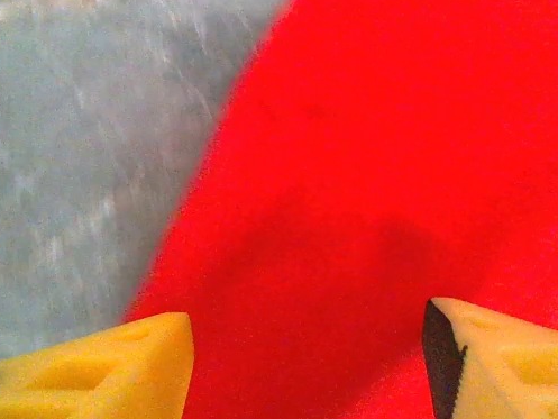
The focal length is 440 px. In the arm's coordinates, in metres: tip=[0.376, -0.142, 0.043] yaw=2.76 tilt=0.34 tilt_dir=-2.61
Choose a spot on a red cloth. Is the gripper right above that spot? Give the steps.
Red cloth: pixel (442, 128)
Where the gripper would land: (293, 288)
Error right in the picture ≈ 0.037 m
Error up in the picture ≈ 0.039 m
Picture right, in the arm's axes = (cos(yaw), sin(yaw)) = (cos(2.76), sin(2.76)) = (-0.928, 0.372)
Picture up, in the arm's axes = (-sin(yaw), cos(yaw)) = (-0.372, -0.928)
Move = error right * picture right + error up * picture up = 0.037 * (-0.928, 0.372) + 0.039 * (-0.372, -0.928) = (-0.049, -0.022) m
Target = tip + move = (0.376, -0.142) + (-0.049, -0.022) = (0.327, -0.164) m
Length of the move = sqrt((-0.049)^2 + (-0.022)^2) = 0.054 m
Lined up (within 0.02 m)? 0.054 >= 0.02, so no
